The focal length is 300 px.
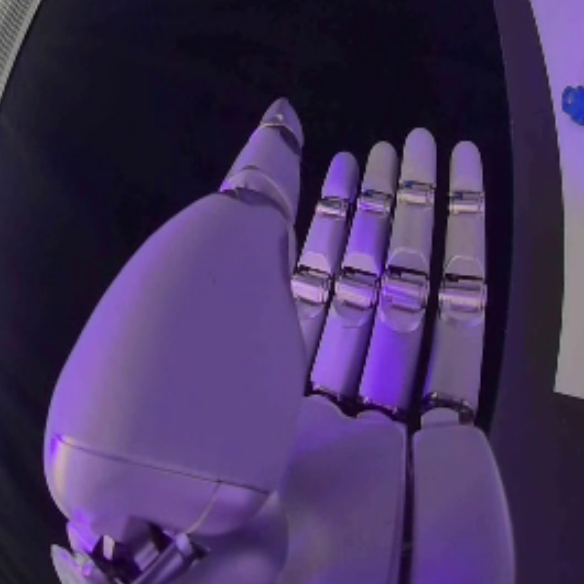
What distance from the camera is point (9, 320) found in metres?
0.666

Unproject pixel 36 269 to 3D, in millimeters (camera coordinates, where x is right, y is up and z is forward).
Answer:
(-716, 17, 656)

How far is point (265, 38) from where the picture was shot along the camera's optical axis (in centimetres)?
59.0

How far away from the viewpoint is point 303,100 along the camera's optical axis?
0.577 m

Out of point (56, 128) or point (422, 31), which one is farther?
point (56, 128)

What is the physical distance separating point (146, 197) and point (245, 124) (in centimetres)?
26.4

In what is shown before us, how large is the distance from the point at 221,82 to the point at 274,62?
12.8cm

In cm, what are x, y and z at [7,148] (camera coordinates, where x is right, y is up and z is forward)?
(-100.5, 36.1, 70.0)

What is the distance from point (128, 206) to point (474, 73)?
2.717 feet

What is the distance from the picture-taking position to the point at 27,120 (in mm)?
691

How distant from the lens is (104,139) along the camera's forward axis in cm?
63.8

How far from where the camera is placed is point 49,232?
65.4 cm

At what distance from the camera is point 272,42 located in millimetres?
589

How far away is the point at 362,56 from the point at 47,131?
934 millimetres

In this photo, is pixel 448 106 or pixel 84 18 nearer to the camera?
pixel 448 106

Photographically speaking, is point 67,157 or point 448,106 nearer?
point 448,106

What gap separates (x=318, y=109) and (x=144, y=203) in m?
0.423

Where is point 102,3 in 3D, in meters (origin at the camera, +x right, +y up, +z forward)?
(-0.625, 0.757, 0.668)

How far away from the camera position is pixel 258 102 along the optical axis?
1.929ft

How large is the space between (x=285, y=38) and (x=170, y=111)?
1.008 ft

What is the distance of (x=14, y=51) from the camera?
705 millimetres
